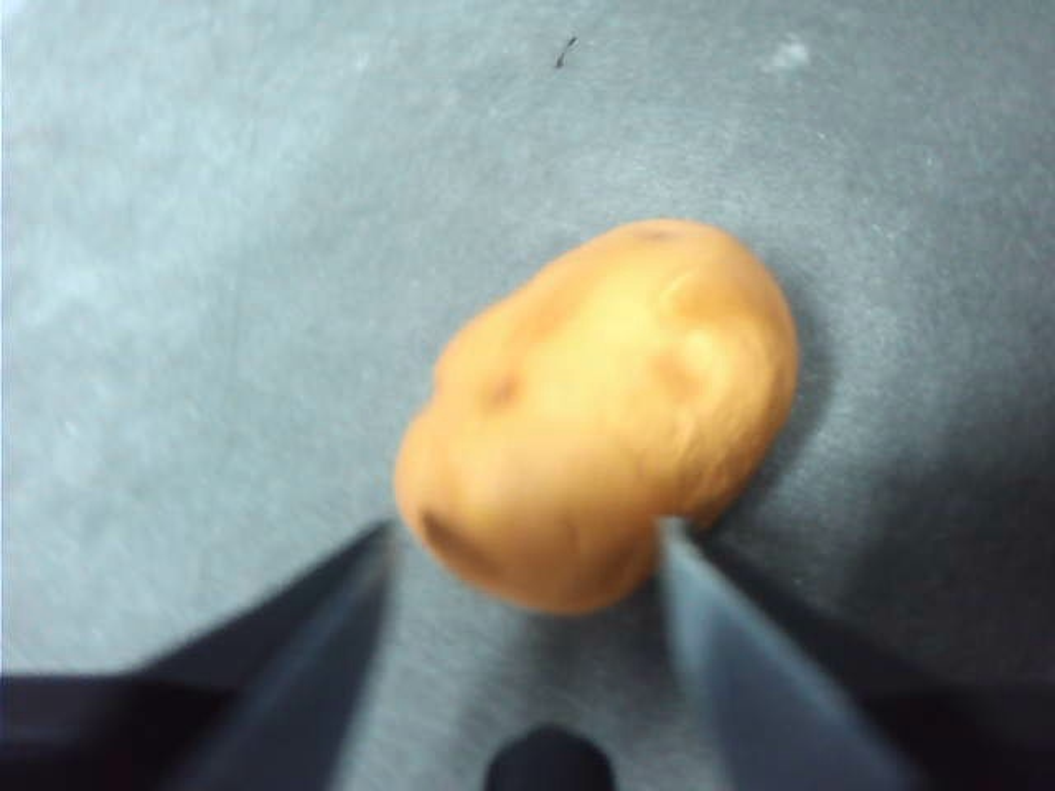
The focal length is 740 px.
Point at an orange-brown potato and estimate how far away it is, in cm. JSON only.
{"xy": [617, 396], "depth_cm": 12.2}
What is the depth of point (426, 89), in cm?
26.1
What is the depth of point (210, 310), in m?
0.24
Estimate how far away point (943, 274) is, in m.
0.17
